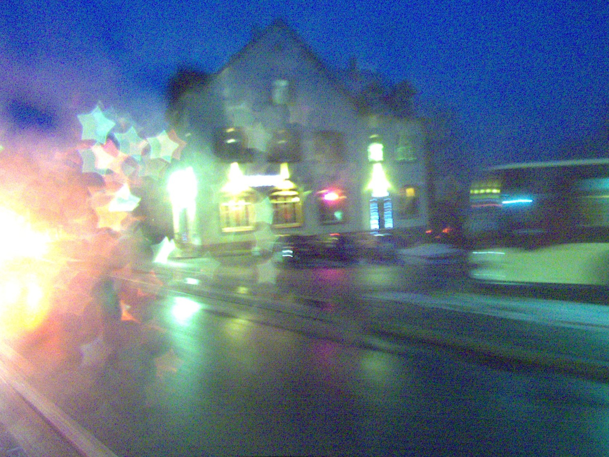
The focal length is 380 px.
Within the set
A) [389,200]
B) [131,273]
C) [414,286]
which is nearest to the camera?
[414,286]

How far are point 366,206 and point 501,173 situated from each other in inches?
781

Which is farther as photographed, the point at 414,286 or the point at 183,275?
the point at 183,275

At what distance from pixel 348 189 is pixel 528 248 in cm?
1919

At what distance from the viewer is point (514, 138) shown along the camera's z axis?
8915mm

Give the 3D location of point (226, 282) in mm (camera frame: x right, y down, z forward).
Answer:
(-2025, 1338, 9708)

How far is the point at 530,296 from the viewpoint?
752 cm

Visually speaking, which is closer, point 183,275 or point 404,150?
point 183,275

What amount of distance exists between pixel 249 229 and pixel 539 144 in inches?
714

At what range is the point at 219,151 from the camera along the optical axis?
2338 cm

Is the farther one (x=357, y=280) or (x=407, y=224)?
(x=407, y=224)

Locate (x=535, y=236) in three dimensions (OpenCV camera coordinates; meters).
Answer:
(5.13, 0.18, 8.74)

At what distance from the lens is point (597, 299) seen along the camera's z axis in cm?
814

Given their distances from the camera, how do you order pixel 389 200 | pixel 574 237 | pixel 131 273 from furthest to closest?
pixel 389 200 → pixel 131 273 → pixel 574 237

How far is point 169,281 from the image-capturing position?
33.0ft

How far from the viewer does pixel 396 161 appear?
30.1 meters

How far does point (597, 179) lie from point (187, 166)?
22.2 meters

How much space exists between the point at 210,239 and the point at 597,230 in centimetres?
1910

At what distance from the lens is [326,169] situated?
26814 mm

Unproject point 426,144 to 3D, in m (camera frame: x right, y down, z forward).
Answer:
(9.79, -6.63, 31.26)

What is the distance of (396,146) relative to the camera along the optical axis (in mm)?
30377

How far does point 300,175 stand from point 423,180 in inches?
444

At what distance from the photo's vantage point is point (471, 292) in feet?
26.3
